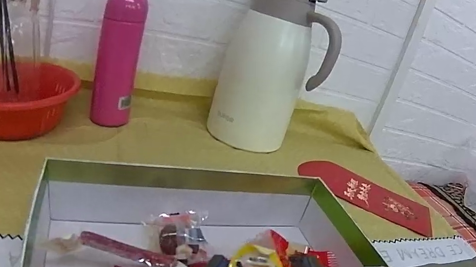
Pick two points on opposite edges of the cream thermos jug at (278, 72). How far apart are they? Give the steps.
True size ~ 14.6 cm
Edge pixels: (227, 47), (313, 89)
Size in the image = sqrt((313 - 227)**2 + (89 - 47)**2) = 96 px
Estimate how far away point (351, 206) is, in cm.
51.4
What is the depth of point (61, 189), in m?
0.284
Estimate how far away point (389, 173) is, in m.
0.677
